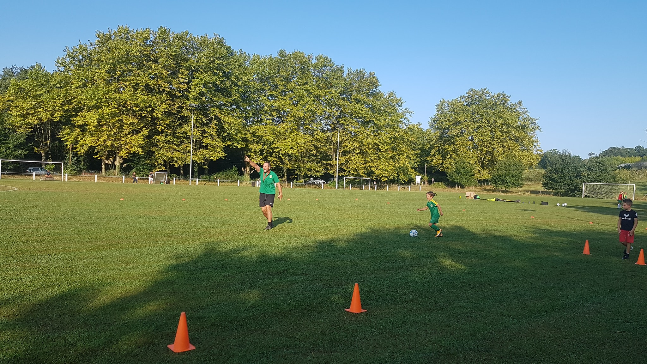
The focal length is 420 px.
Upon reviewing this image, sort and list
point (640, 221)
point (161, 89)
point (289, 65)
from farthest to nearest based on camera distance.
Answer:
point (289, 65) > point (161, 89) > point (640, 221)

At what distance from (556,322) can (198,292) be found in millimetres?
4737

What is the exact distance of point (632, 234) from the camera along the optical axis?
33.9ft

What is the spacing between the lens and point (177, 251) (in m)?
8.88

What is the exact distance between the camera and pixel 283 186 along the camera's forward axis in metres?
58.1

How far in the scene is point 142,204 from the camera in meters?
19.5

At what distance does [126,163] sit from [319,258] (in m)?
51.9

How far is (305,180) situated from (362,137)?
1108cm

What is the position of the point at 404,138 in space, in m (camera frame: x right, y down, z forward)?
(13.19, -7.02, 69.06)

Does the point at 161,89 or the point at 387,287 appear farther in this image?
the point at 161,89

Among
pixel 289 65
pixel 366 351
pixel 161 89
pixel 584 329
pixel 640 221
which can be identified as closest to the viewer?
pixel 366 351

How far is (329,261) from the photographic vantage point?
28.1ft

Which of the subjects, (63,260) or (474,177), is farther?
(474,177)

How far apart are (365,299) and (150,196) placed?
22341mm

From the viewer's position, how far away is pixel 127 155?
50750 millimetres

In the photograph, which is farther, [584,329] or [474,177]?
[474,177]

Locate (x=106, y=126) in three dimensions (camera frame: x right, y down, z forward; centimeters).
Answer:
(-2509, -644, 4903)

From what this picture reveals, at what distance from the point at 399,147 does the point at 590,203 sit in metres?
30.5

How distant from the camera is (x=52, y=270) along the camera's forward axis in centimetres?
676

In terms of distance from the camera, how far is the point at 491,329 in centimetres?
501

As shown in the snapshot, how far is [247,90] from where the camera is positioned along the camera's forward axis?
59.5 metres

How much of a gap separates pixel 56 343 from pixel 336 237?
8.43 m

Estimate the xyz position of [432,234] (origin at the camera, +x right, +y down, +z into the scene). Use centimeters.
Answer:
(350, 170, 1361)
